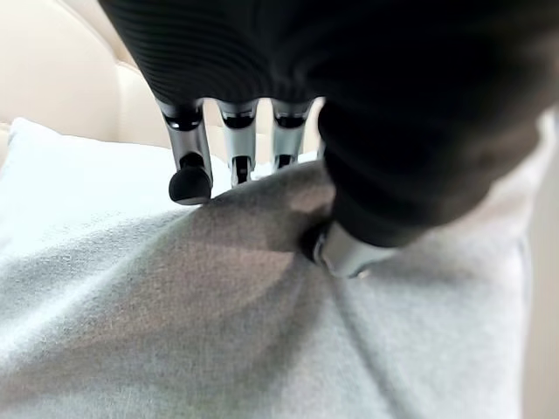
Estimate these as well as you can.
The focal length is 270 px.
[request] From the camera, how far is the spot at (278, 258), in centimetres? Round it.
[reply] The spot at (278, 258) sits about 12 cm away.
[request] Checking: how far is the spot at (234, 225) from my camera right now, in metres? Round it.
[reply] I'd say 0.12 m.
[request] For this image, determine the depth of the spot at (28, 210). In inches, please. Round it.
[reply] Roughly 7 in.
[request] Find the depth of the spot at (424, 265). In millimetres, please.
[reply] 131 mm.
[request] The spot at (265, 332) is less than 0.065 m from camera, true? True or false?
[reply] false
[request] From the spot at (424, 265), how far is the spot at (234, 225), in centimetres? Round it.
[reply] Approximately 9 cm.
